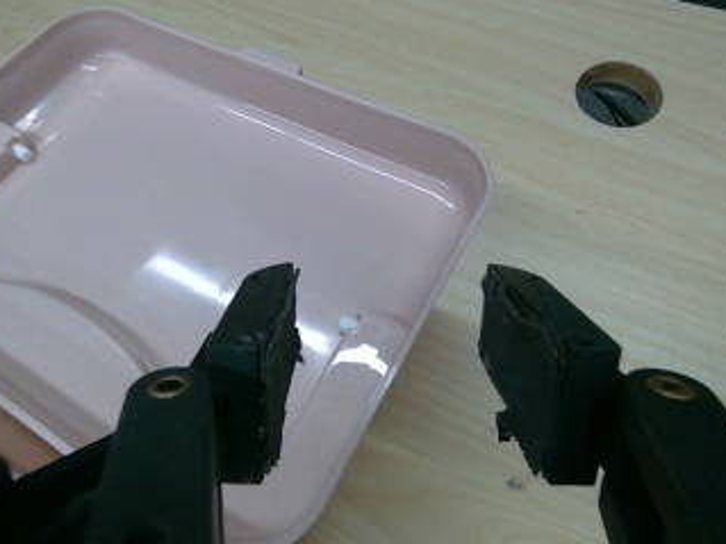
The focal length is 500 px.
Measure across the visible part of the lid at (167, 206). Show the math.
True span ≈ 16.2 cm
Edge pixels: (45, 439), (248, 54)
Apparent span = √((248 - 45)² + (439 - 54)²) = 435 px
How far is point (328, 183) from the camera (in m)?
0.204
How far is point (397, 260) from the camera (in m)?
0.186
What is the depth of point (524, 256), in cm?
26.7
